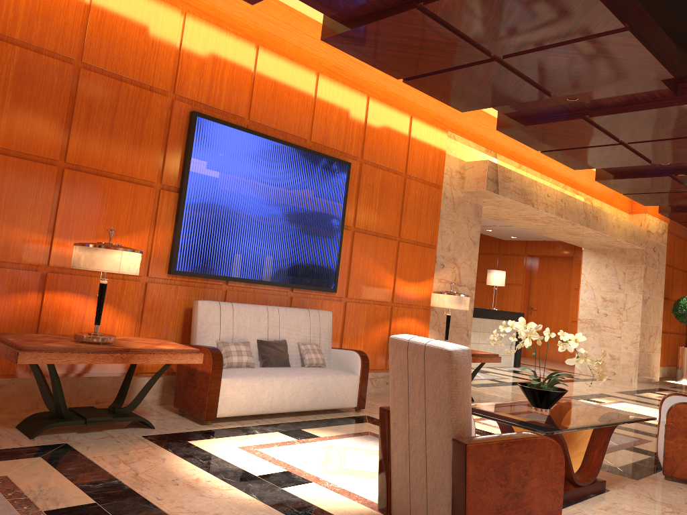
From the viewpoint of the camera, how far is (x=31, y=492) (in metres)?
2.91

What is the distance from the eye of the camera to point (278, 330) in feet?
18.4

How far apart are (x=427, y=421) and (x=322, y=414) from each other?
297cm

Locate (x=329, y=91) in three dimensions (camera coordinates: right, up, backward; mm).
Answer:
(-157, 1546, -6461)

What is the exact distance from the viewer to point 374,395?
6876 millimetres

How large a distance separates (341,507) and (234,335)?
237cm

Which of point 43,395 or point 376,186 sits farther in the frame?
point 376,186

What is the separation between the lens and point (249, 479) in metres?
3.47

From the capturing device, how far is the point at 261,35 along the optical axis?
585 centimetres

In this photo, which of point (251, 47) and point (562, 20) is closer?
point (562, 20)

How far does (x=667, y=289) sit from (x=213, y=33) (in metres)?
13.0

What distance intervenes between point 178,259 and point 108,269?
119 centimetres

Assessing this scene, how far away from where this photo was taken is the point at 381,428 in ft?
10.1

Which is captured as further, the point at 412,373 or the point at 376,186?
the point at 376,186

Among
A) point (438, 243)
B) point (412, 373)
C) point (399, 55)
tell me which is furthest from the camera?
point (438, 243)

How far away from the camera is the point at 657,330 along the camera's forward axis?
42.3 ft

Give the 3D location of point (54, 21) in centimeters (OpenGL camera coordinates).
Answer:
(-217, 160, -448)

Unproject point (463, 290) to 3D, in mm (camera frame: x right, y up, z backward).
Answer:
(1694, -802, -8363)

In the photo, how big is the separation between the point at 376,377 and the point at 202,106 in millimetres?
3740

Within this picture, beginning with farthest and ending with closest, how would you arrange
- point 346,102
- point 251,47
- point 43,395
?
point 346,102 > point 251,47 > point 43,395

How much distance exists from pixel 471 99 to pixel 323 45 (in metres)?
1.69

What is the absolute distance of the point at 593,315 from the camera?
42.3ft

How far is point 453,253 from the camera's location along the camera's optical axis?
8177 mm
